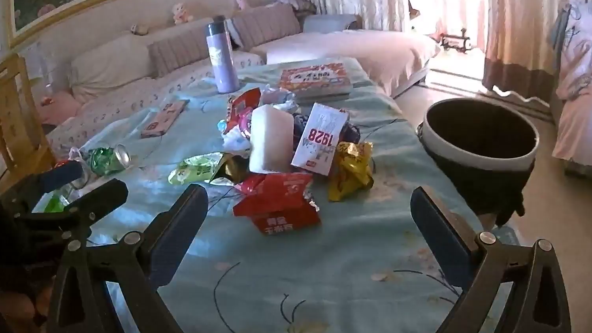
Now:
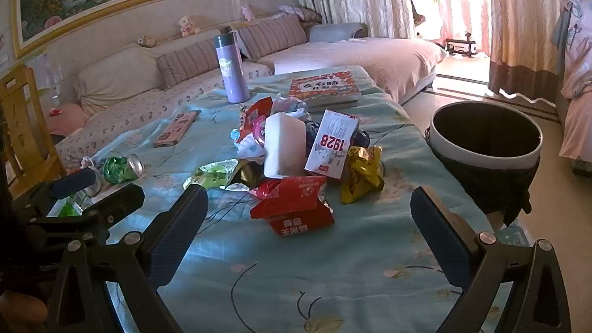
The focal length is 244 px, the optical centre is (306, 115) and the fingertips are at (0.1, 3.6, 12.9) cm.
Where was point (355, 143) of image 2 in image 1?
[345, 138]
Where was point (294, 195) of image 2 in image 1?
[279, 192]
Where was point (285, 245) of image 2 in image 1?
[270, 244]
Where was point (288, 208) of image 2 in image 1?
[272, 206]
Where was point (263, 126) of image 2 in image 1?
[250, 119]
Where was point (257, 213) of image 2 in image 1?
[241, 211]
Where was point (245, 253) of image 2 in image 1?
[228, 251]
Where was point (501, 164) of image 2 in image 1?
[495, 165]
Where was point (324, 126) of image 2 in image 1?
[312, 120]
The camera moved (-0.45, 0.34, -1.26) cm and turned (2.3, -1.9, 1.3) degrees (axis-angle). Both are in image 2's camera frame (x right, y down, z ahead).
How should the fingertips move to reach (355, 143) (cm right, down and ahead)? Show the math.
In image 1: (345, 138)
Lens distortion: small
With the camera's turn undone = (345, 138) rotated by (-2.3, 1.9, -1.3) degrees = (354, 147)
Disparity in y = 147 - 143 = 4 px, too small to triangulate
Depth by eye ≈ 32.3 cm
Right of the camera = (x - centre x) * depth / focal length = (355 - 306) * 32.3 / 244 = 6.5 cm
Down from the camera = (y - centre y) * depth / focal length = (143 - 115) * 32.3 / 244 = 3.7 cm
From the fingertips = (right, down, depth) - fingertips = (6.5, 3.7, 32.3) - (0.1, 3.6, 12.9) = (6.4, 0.1, 19.4) cm
Would the fingertips close on that exact spot? no
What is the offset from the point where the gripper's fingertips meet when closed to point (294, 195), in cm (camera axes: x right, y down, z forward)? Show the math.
In image 1: (279, 192)
Lens distortion: small
With the camera's turn undone = (279, 192) rotated by (-2.3, 1.9, -1.3) degrees = (289, 203)
Disparity in y = 203 - 195 = 8 px, too small to triangulate
Depth by eye ≈ 22.2 cm
Right of the camera ≈ -1.2 cm
Down from the camera ≈ 7.5 cm
From the fingertips = (right, down, depth) - fingertips = (-1.2, 7.5, 22.2) - (0.1, 3.6, 12.9) = (-1.3, 3.9, 9.3) cm
Would the fingertips close on that exact spot? no
